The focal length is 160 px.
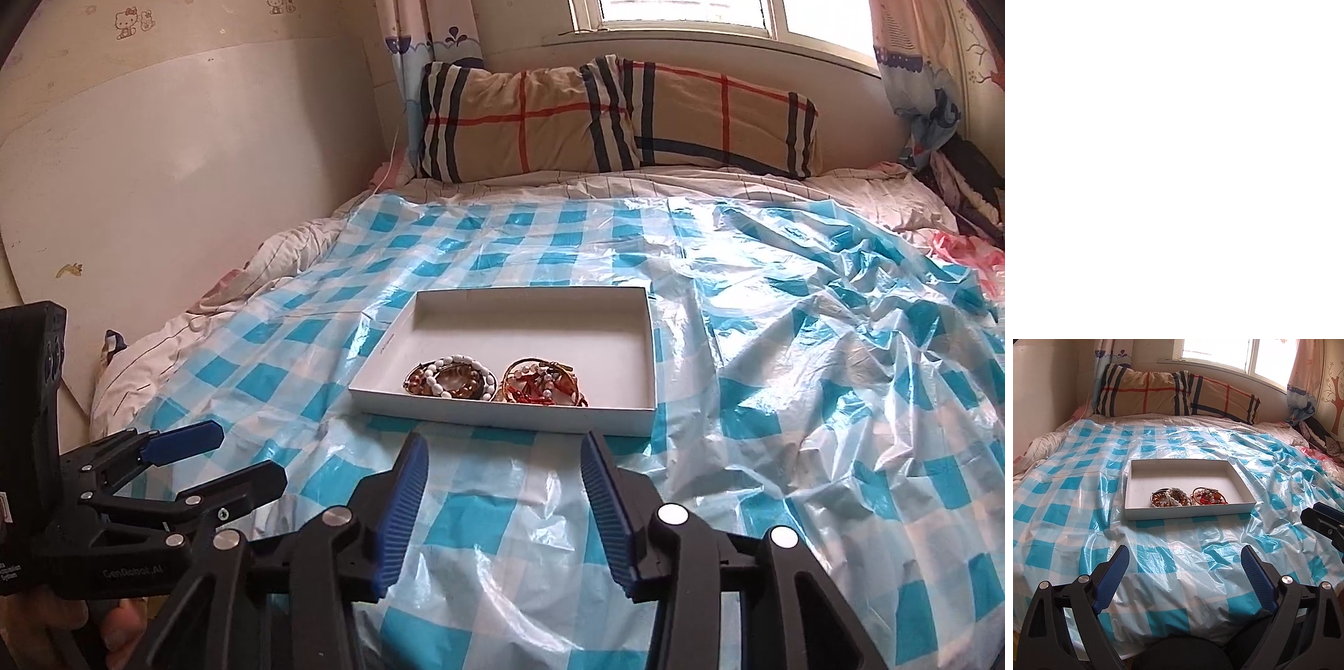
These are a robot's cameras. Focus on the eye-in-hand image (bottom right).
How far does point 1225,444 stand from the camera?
651mm

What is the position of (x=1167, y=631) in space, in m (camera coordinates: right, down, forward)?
(-0.015, 0.165, 0.154)

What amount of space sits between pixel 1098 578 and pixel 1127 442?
2.087ft

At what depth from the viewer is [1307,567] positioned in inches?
8.79

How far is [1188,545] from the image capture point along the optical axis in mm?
272

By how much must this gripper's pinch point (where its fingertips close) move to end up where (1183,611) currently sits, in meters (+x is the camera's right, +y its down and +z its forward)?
(0.001, 0.101, 0.036)

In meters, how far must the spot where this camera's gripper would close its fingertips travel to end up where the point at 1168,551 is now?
0.130

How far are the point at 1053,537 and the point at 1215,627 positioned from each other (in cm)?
30.7

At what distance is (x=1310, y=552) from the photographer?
24.4cm

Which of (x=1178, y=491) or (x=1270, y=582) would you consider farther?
(x=1178, y=491)

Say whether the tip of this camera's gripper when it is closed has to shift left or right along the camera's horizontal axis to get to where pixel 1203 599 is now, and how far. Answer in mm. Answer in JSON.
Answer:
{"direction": "right", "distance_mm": 28}

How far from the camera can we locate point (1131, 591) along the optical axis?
183 millimetres

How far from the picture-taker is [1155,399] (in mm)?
827

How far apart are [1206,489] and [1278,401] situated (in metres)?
1.384

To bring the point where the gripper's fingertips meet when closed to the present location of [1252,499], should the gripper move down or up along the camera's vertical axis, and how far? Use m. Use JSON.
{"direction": "up", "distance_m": 0.049}

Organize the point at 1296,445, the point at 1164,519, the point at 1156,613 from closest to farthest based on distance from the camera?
1. the point at 1156,613
2. the point at 1164,519
3. the point at 1296,445

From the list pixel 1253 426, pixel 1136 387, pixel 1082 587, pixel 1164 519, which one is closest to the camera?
pixel 1082 587

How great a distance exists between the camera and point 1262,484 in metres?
0.390

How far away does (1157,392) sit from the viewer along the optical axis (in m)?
0.807

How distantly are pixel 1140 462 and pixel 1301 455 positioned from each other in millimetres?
730

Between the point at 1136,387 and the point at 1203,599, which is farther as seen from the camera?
the point at 1136,387

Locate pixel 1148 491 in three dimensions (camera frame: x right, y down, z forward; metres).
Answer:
(-0.072, -0.032, 0.374)

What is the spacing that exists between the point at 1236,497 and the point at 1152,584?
0.996ft

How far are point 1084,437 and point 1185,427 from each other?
20.87 inches

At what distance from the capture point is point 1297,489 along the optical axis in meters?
0.431

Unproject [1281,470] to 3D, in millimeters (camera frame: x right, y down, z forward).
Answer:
(394, -133, 502)

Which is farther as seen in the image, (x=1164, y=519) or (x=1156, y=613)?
(x=1164, y=519)
